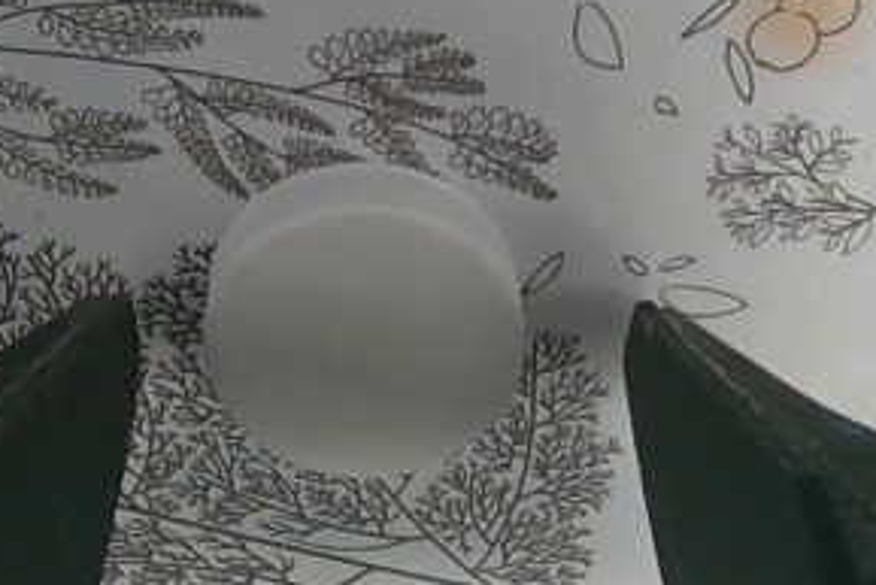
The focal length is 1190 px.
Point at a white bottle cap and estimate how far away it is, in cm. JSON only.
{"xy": [365, 301], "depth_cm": 14.3}
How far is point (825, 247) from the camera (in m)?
0.150
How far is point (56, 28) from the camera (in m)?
0.138
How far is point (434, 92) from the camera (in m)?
0.141
